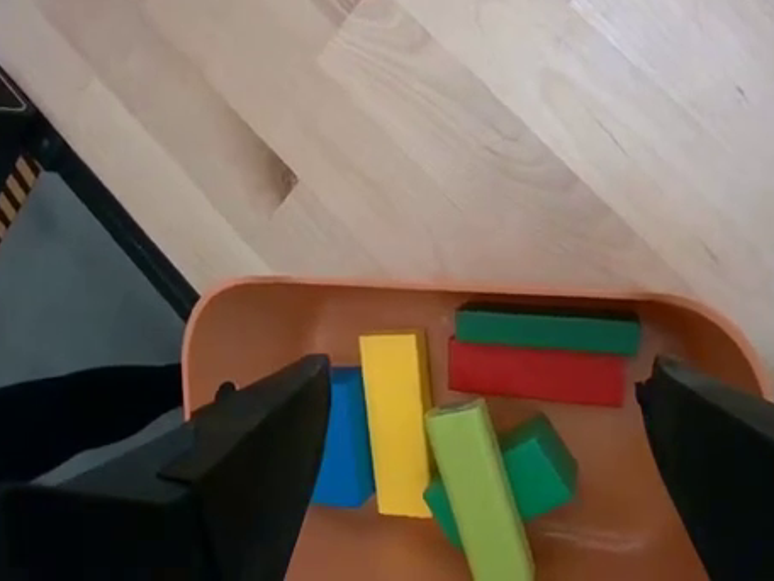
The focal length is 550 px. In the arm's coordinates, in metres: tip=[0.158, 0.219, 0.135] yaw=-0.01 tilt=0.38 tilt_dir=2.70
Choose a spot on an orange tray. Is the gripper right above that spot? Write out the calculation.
Orange tray: pixel (403, 301)
Where the gripper would land: (576, 259)
Error right in the picture ≈ -0.080 m
Error up in the picture ≈ -0.024 m
Picture right, in the arm's axes = (cos(yaw), sin(yaw)) = (cos(-0.01), sin(-0.01)) = (1.000, -0.010)
Picture up, in the arm's axes = (-sin(yaw), cos(yaw)) = (0.010, 1.000)
Move = error right × picture right + error up × picture up = -0.080 × (1.000, -0.010) + (-0.024) × (0.010, 1.000) = (-0.080, -0.023) m
New position = tip + move = (0.158, 0.219) + (-0.080, -0.023) = (0.078, 0.196) m
Distance to move = √((-0.080)² + (-0.023)²) = 0.083 m
Lined up (within 0.02 m)? 0.083 ≥ 0.02, so no
